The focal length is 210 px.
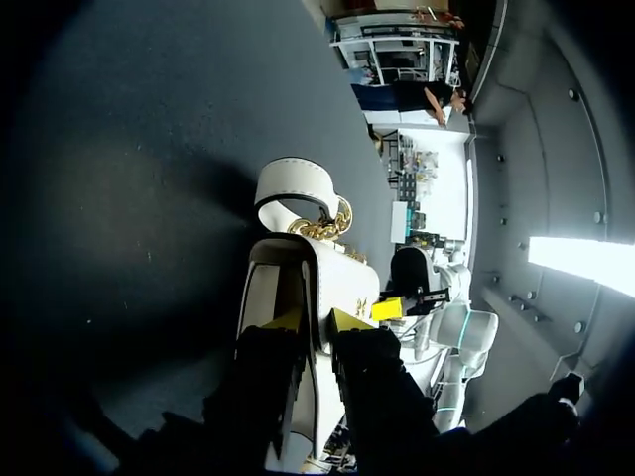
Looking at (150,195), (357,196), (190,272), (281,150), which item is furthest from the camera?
(357,196)

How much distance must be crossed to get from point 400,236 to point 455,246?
1.657ft

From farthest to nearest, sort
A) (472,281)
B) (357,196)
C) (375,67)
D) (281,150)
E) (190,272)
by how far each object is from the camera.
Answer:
(472,281) → (375,67) → (357,196) → (281,150) → (190,272)

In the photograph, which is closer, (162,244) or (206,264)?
(162,244)

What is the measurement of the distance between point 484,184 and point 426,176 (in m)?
1.74

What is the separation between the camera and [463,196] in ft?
15.05

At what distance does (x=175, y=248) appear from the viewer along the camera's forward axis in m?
0.07

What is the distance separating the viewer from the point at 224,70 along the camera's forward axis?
7.7cm

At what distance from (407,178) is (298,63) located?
5484 mm

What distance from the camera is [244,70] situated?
0.09 m

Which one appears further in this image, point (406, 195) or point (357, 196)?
point (406, 195)

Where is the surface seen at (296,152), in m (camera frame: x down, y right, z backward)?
(-0.066, -0.017, -0.157)

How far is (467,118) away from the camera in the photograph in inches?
155.08

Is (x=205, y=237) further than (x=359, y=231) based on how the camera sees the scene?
No

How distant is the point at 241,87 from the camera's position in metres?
0.09

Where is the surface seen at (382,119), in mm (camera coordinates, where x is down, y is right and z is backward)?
(-2814, 1573, -4356)

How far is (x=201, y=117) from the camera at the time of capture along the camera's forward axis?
7.5 centimetres

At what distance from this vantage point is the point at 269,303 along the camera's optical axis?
0.359 ft

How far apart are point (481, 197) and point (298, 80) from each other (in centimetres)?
607.8

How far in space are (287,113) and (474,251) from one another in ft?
20.05

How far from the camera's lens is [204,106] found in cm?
7.4

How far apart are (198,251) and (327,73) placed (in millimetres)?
244

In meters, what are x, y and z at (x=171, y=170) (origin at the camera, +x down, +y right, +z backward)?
(-0.026, -0.059, -0.066)
